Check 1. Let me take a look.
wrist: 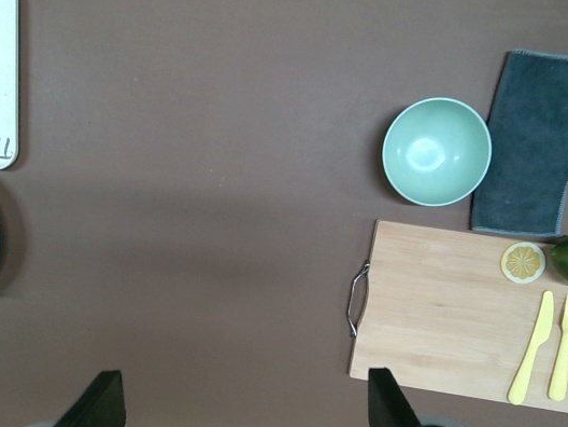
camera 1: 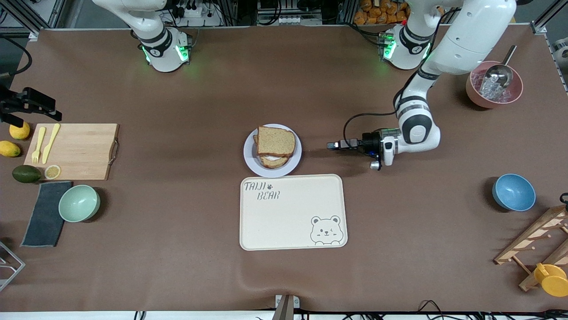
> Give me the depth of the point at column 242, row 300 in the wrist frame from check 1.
61.0 cm
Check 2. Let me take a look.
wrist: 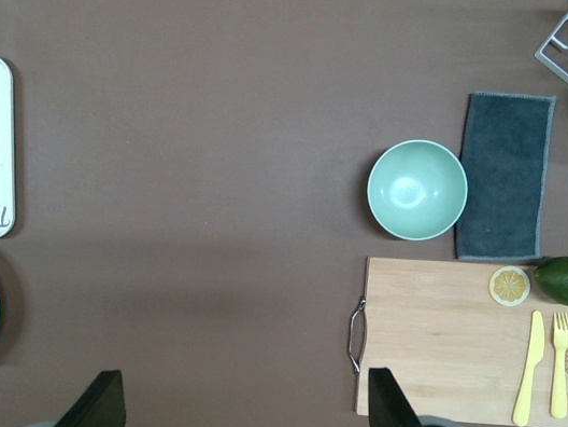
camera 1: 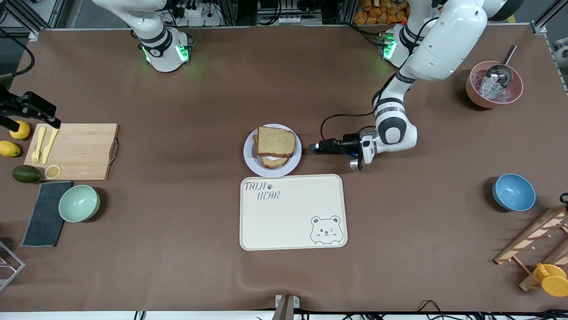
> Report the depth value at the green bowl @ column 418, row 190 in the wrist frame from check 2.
59.9 cm
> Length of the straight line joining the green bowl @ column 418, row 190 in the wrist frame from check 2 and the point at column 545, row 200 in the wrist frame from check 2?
19.0 cm
